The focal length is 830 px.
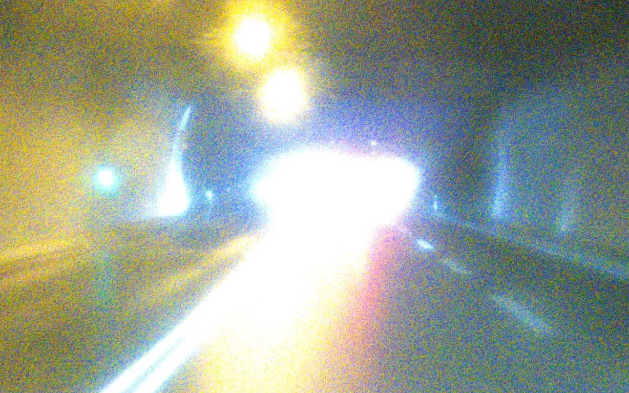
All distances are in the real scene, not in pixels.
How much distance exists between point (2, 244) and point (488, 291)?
10117 mm

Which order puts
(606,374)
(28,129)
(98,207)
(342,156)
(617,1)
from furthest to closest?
(342,156), (98,207), (28,129), (617,1), (606,374)

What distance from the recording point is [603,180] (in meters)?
21.4

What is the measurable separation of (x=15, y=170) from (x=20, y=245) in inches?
60.3

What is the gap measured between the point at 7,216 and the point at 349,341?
1173cm

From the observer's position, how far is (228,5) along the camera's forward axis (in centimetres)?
1627

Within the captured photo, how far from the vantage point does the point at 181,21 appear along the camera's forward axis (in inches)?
764

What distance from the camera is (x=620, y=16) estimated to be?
15931mm

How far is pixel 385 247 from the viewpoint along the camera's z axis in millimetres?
28520

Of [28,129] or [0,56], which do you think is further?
[28,129]

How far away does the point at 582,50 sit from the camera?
19.9 metres

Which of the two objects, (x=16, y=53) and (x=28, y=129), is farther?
(x=28, y=129)

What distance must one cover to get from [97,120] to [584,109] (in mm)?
13554

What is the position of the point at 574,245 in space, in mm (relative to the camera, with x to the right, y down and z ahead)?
(6089, 1091, 19064)

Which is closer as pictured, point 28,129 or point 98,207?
point 28,129

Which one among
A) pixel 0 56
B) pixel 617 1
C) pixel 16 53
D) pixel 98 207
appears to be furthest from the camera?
pixel 98 207

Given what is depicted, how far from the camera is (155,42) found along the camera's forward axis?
72.3 feet

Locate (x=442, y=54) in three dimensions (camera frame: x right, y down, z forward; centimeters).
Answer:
(343, -362, 2190)

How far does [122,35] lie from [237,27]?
4.28m

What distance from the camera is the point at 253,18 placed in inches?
700

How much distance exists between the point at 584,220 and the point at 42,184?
47.0ft

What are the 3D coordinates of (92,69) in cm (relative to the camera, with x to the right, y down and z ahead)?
(-569, -312, 2163)

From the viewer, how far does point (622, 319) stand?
31.2 ft
